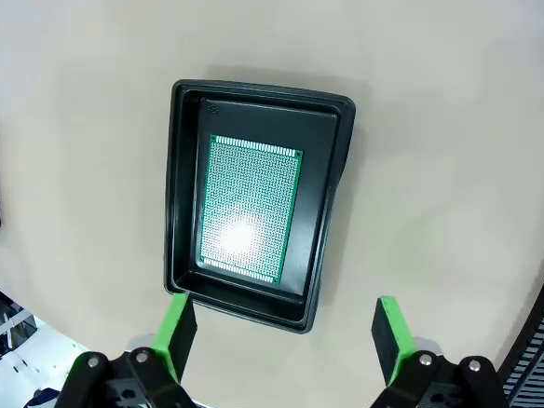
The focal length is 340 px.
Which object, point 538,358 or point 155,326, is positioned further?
point 155,326

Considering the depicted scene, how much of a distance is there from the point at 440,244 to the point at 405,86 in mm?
126

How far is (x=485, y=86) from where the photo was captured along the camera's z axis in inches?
7.94

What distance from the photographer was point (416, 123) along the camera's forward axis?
0.742ft

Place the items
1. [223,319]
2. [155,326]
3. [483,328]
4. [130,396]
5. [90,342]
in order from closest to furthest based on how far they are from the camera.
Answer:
[130,396]
[483,328]
[223,319]
[155,326]
[90,342]

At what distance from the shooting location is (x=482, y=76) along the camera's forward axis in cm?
20.1

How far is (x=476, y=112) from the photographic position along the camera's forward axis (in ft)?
0.686

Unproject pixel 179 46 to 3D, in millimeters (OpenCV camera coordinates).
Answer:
(-82, -139, 264)

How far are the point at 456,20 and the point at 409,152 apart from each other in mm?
112

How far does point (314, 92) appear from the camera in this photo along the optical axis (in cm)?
21.5

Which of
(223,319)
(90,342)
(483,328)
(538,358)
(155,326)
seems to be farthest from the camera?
(90,342)

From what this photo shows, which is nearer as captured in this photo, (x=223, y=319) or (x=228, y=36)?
(x=228, y=36)

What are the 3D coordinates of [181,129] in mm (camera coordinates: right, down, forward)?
(-73, -60, 256)

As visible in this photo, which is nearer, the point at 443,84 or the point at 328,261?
the point at 443,84

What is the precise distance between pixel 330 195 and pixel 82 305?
375 millimetres

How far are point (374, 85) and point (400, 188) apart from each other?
0.264ft

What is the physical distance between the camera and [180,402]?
0.243 ft

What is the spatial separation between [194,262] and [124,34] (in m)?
0.236

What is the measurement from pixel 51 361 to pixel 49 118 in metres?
0.558

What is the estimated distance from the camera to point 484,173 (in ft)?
0.716

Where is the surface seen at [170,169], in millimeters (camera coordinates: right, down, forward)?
(-82, -28, 261)

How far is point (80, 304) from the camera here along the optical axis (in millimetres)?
397

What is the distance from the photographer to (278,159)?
264 millimetres
